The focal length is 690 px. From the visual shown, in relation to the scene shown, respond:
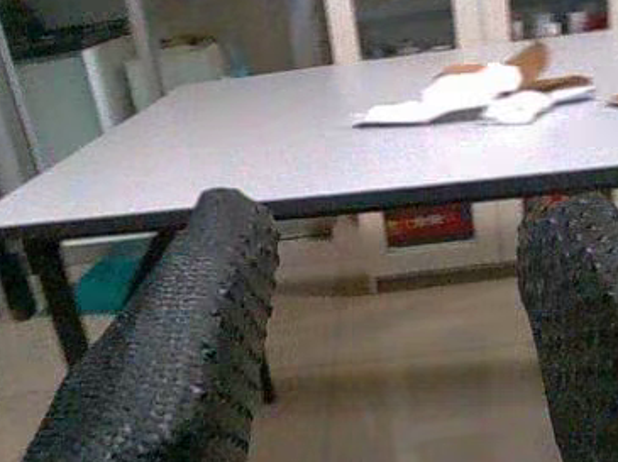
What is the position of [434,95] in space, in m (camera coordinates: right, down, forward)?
(0.146, -0.158, 0.784)

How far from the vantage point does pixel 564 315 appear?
0.087 metres

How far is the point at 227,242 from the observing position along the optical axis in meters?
0.085

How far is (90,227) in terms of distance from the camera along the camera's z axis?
2.291 feet

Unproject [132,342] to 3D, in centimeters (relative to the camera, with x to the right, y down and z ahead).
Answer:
(-1.7, 1.1, 6.8)

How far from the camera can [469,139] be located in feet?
2.333

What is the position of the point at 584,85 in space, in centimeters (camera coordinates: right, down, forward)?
(32.3, -17.0, 77.3)

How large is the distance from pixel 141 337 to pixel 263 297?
2.9cm

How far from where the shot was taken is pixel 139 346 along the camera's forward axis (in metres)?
0.068

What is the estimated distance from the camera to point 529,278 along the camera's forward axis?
102 millimetres

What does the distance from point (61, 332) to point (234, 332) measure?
78.9cm

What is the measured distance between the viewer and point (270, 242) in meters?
0.103

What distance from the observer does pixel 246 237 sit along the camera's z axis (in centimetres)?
8.9

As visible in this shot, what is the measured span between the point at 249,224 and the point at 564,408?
47 millimetres

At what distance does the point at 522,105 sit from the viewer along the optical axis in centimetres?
72.8
